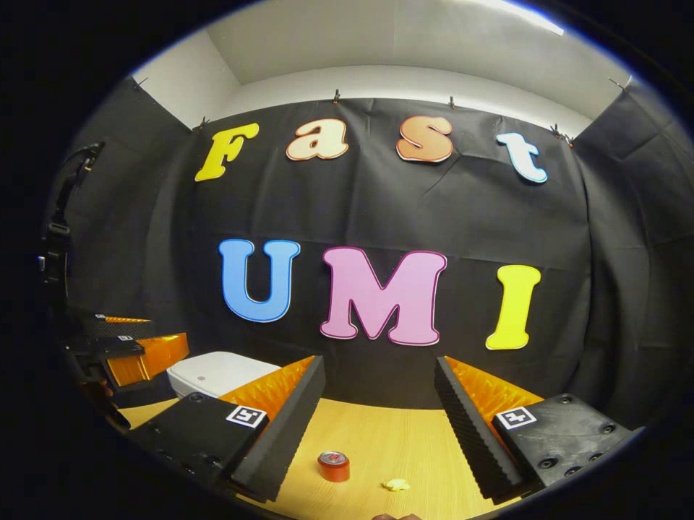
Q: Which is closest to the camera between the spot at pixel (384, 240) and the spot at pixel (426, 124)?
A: spot at pixel (384, 240)
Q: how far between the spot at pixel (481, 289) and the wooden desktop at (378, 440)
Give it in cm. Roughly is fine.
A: 62
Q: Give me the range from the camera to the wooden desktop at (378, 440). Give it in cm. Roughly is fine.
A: 48
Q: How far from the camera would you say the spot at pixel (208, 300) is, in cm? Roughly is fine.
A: 71
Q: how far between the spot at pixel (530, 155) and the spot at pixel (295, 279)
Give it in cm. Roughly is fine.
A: 114
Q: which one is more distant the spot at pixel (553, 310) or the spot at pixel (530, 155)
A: spot at pixel (530, 155)
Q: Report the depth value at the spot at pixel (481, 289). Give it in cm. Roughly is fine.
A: 61
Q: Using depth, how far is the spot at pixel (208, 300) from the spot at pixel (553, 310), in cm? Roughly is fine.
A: 123
